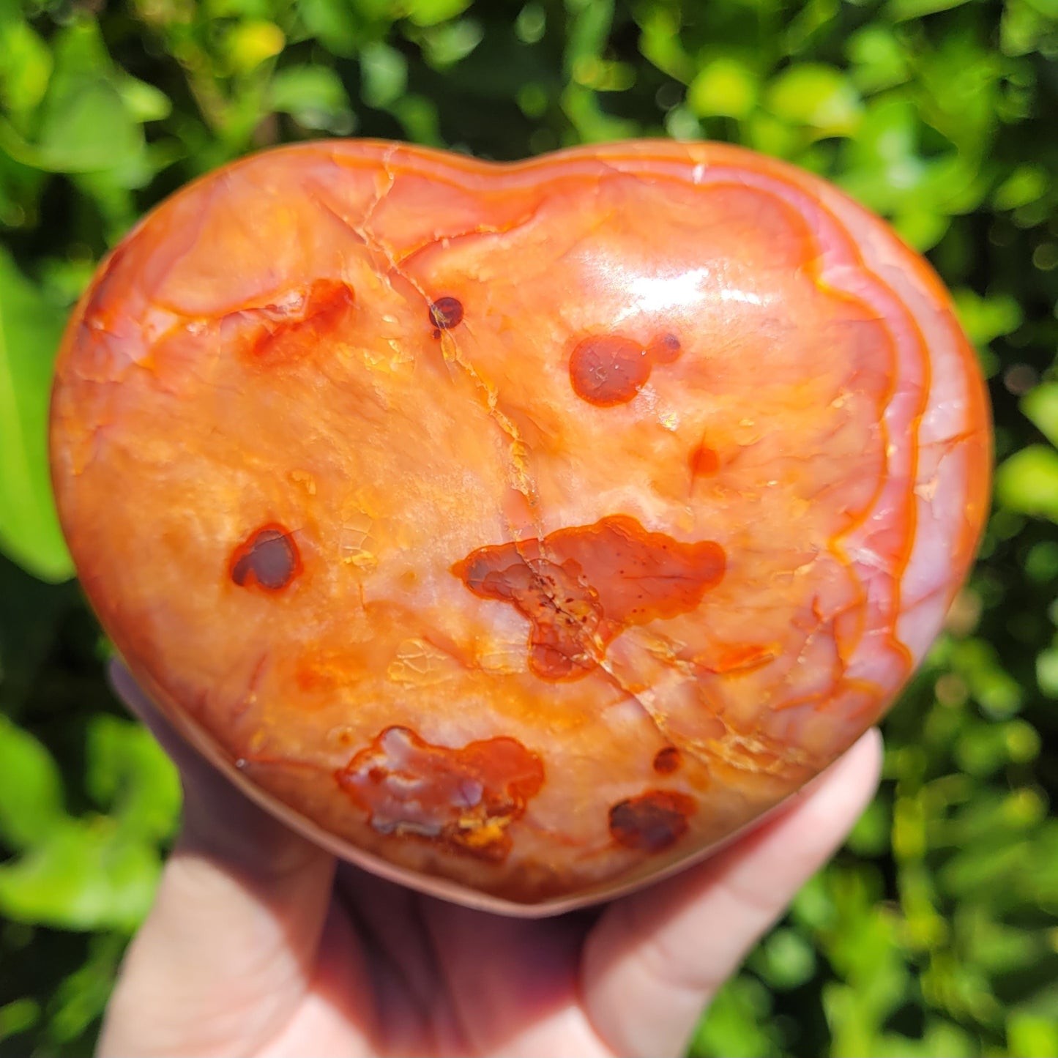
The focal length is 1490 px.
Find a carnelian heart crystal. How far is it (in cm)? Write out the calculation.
Location: (522, 497)
Edge pixels: (58, 478), (979, 510)
Span in the image = √((979 − 58)² + (510 − 478)²) = 922 px
Real span ≈ 11.8 cm
Depth = focal length × real span ÷ span in the image = 1490 × 11.8 ÷ 922 = 19.1 cm
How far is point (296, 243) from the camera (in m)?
0.191
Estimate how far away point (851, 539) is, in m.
0.188
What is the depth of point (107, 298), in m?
0.194
